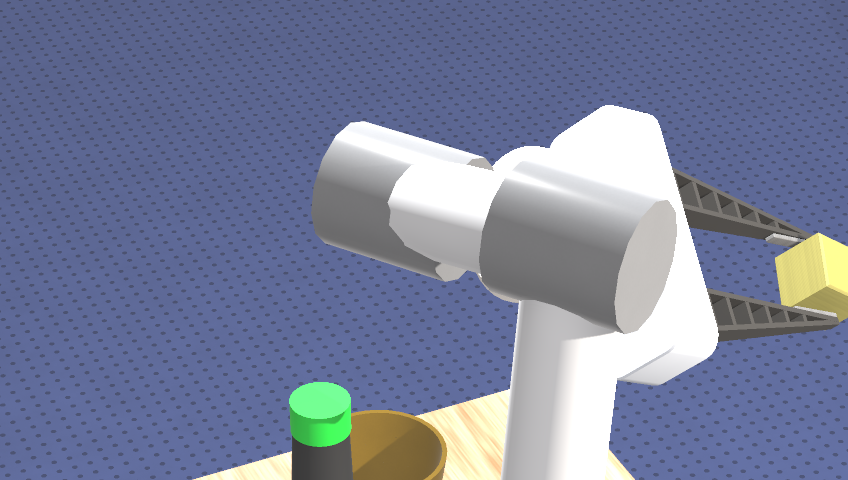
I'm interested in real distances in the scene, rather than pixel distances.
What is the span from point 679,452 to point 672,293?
1791mm

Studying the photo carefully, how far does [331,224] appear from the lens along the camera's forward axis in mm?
1236

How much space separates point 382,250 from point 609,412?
0.414ft

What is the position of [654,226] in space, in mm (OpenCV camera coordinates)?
(89, -5, 1132)

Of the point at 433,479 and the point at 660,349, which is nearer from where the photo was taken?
the point at 660,349

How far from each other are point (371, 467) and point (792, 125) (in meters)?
1.905

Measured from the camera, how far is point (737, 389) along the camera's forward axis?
3.169 metres

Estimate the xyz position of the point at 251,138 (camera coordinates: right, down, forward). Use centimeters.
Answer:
(-21.1, -12.4, 360.2)

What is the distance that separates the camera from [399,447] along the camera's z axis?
1.794m

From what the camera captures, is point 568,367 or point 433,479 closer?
point 568,367

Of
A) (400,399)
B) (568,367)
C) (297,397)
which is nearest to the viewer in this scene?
(568,367)

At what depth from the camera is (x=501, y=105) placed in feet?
12.024

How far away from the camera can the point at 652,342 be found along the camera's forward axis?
1308mm

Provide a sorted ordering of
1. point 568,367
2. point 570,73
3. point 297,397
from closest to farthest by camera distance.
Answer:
point 568,367
point 297,397
point 570,73

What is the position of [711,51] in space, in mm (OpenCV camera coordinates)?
(369, -242, 3775)

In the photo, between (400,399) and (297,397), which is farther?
(400,399)

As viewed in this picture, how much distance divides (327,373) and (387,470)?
54.96 inches

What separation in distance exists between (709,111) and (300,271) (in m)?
0.606

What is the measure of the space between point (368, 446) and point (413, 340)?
4.763 ft

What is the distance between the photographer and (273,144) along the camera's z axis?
11.779ft

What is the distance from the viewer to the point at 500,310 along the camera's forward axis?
10.809 feet

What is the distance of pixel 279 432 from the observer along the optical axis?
310.9cm

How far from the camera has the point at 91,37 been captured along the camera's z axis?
3811 millimetres
